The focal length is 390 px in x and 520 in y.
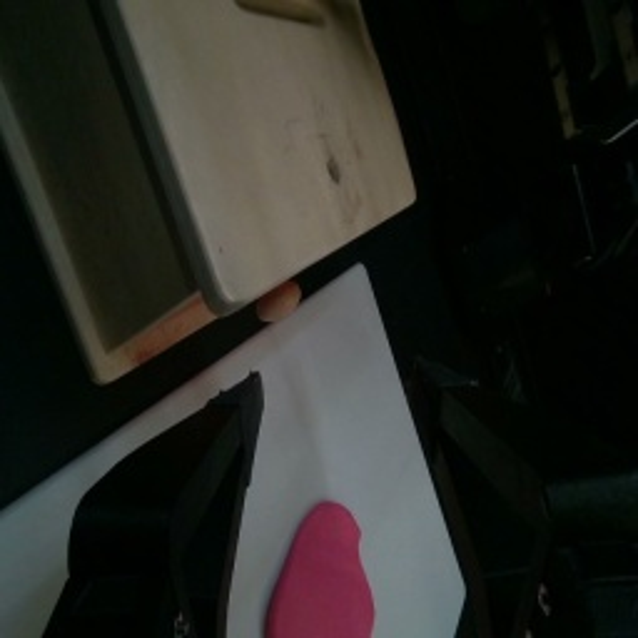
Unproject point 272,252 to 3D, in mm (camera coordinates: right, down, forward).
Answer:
(-16, -18, 131)

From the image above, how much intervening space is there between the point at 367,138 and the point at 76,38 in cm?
12.4

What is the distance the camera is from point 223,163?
0.12 m

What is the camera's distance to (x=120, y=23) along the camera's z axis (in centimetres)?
10.4

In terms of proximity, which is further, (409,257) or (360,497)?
(409,257)

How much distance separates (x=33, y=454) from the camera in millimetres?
161

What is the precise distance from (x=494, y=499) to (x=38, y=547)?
174 mm

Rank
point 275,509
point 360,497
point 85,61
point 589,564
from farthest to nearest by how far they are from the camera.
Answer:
1. point 360,497
2. point 275,509
3. point 85,61
4. point 589,564

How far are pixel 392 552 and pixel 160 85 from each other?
313 millimetres

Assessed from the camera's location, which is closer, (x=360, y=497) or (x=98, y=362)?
(x=98, y=362)

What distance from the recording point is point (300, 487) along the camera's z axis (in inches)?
10.56

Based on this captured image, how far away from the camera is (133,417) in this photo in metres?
0.20

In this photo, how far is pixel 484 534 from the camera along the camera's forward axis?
106 mm

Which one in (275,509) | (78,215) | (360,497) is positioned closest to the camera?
(78,215)

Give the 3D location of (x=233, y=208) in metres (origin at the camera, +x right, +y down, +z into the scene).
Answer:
(-0.028, -0.027, 0.121)

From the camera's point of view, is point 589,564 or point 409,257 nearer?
point 589,564

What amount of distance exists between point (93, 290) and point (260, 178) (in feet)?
0.30

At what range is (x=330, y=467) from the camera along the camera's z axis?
29.4cm

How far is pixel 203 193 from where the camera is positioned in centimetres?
11.3

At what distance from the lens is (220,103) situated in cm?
12.4

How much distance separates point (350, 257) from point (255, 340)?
0.13 meters

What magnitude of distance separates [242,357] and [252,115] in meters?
0.14

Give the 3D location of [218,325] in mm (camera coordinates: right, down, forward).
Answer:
(-64, 0, 242)
